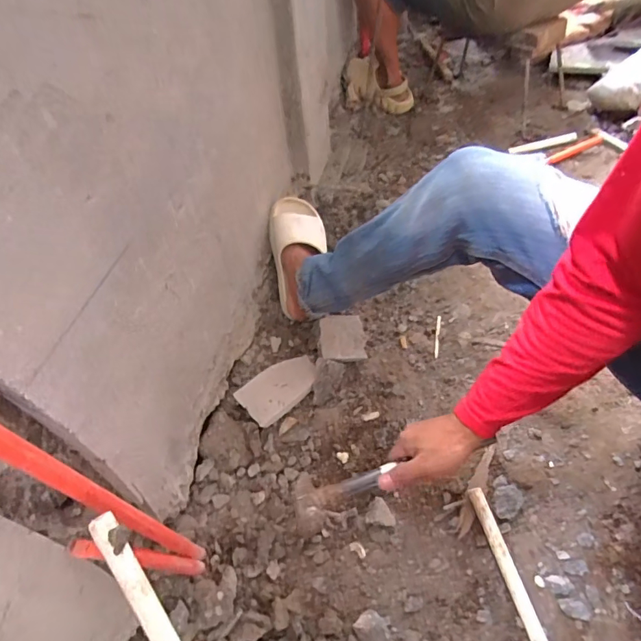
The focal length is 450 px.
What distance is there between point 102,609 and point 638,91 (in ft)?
5.013

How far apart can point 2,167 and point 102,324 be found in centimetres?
17.9

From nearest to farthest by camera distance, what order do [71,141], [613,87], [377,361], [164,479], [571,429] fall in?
1. [71,141]
2. [164,479]
3. [571,429]
4. [377,361]
5. [613,87]

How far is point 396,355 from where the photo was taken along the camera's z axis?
86.8 cm

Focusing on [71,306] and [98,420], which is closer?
[71,306]

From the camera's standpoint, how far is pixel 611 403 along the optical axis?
2.415 ft

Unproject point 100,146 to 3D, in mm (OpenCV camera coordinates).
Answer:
(-218, -173, 444)

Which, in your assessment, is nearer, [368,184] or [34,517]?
[34,517]

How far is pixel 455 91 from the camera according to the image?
5.336 feet

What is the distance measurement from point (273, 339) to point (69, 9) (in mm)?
601

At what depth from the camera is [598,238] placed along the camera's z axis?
15.43 inches

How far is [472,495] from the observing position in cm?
68.1

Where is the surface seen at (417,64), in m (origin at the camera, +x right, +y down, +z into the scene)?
(0.385, -1.016, 1.777)

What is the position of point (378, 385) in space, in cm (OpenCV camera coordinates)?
(10.7, 12.0, 82.5)

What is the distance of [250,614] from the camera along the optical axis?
61.8cm

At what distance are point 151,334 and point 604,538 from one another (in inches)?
27.10

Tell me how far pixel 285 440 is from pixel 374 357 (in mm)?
230

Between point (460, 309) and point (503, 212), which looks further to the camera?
point (460, 309)

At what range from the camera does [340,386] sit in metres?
0.831

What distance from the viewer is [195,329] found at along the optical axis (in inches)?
27.10

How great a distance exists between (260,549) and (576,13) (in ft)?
5.831

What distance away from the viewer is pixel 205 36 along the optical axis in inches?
24.72

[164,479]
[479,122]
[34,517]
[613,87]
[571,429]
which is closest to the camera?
[34,517]
